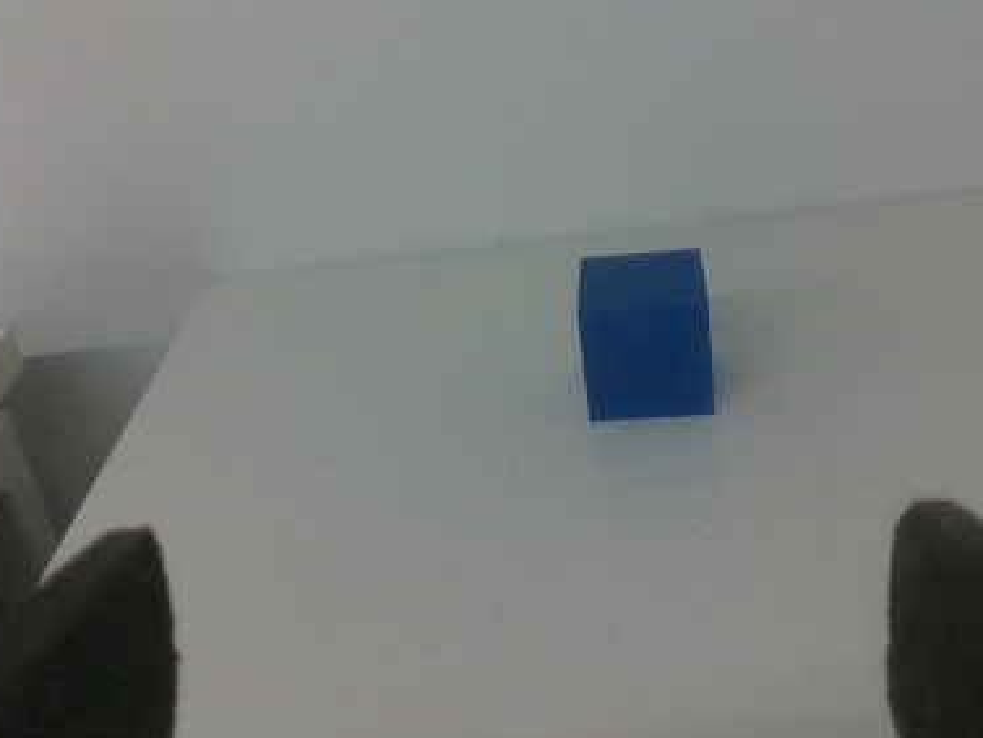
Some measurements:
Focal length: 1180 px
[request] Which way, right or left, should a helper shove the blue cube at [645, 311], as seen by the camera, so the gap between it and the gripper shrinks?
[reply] left
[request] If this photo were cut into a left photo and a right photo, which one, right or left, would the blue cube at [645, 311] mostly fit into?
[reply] right
